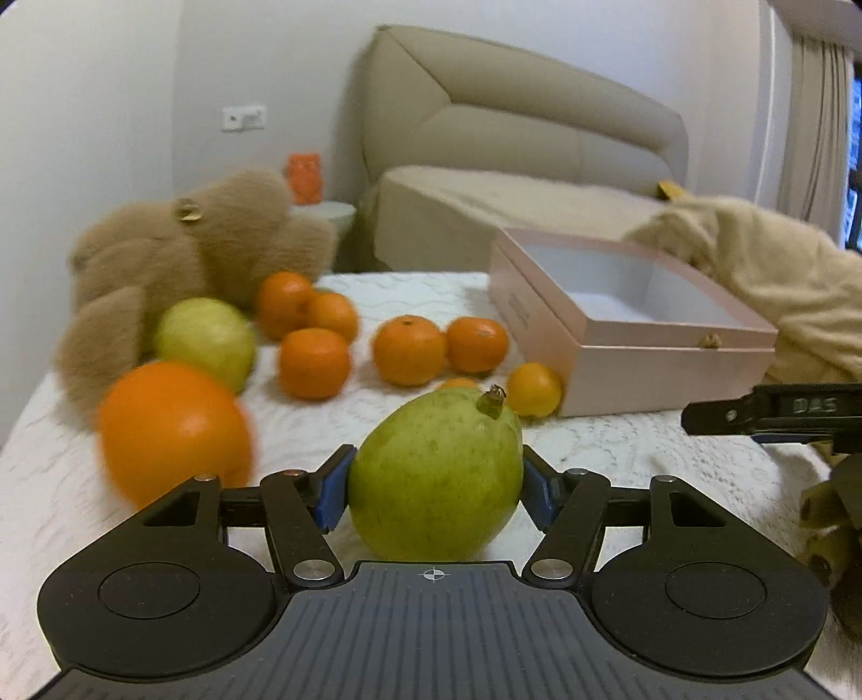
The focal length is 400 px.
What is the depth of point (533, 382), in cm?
23.0
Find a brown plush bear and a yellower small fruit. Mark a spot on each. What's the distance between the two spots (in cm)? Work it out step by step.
Brown plush bear: at (216, 242), depth ≈ 25.3 cm
Yellower small fruit: at (534, 390), depth ≈ 22.9 cm
Gap in the image plane ≈ 23.7 cm
Depth gap = 25.3 - 22.9 = 2.4 cm
Total distance = sqrt(gap in the image plane^2 + depth gap^2) = sqrt(23.7^2 + 2.4^2) = 23.8 cm
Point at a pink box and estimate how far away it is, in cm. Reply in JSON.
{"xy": [630, 324], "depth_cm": 21.6}
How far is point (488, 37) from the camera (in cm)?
140.6
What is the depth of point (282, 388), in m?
0.24
